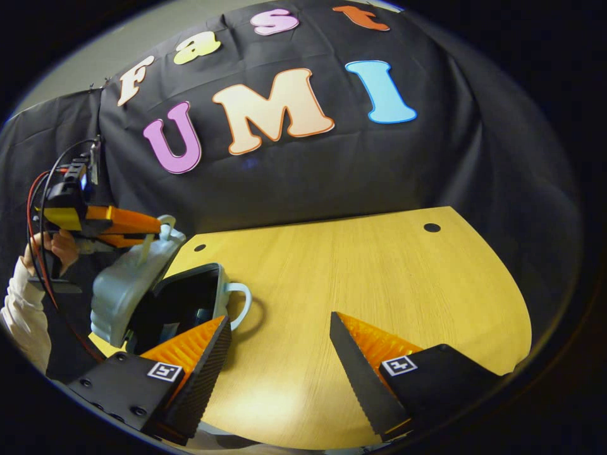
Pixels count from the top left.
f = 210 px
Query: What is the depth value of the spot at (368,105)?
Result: about 58.1 cm
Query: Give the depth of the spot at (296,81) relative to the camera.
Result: about 56.0 cm
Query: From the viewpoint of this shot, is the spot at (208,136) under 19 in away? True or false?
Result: false
